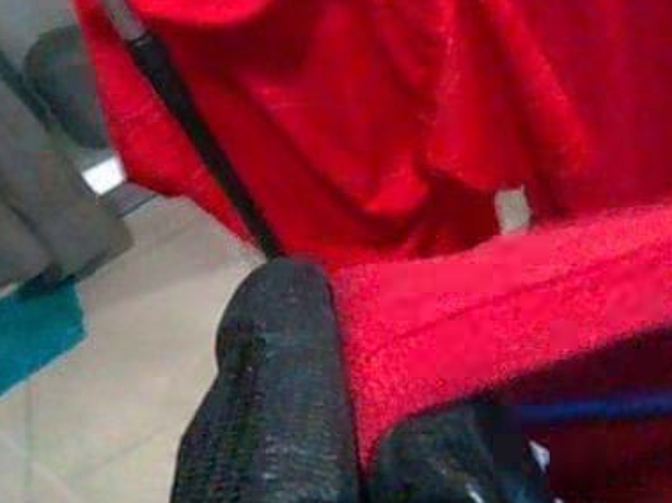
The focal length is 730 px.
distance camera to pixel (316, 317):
7.2 centimeters
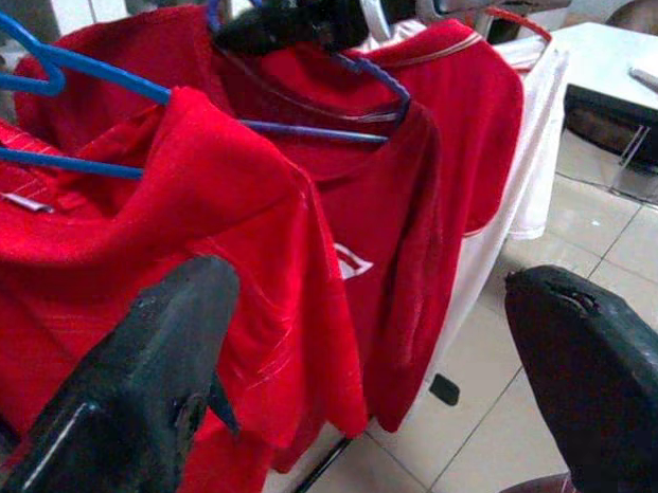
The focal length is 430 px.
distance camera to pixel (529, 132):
56.2 centimeters
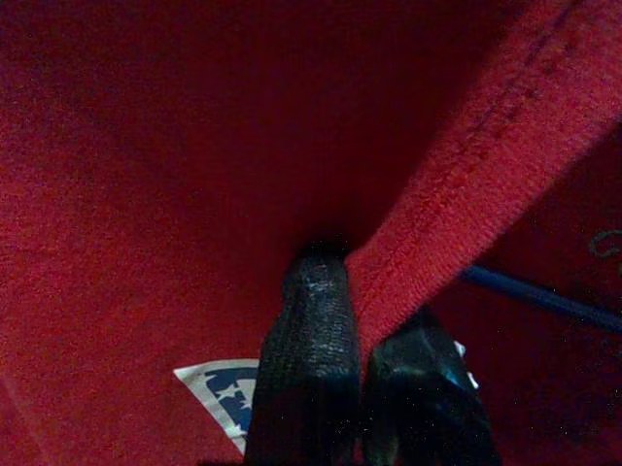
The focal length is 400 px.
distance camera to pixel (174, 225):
8.7 centimeters
